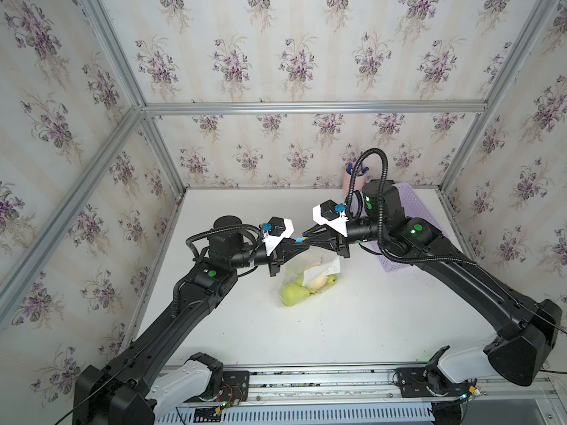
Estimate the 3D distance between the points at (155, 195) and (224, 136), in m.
0.356
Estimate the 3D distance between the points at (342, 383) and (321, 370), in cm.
6.5
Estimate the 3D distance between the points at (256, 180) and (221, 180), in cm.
15.5
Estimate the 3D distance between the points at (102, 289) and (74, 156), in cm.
37.3
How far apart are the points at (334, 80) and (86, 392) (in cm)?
97.1
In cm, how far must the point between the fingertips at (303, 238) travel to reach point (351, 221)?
12.8
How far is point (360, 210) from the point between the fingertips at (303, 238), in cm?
14.7
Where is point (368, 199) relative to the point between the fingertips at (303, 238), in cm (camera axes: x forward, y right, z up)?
-9.4, 13.0, 8.6
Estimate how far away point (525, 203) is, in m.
0.851
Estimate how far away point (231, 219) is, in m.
0.574
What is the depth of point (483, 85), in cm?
93.3
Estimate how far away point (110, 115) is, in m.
0.828
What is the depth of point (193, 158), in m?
1.146
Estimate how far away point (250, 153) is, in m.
1.137
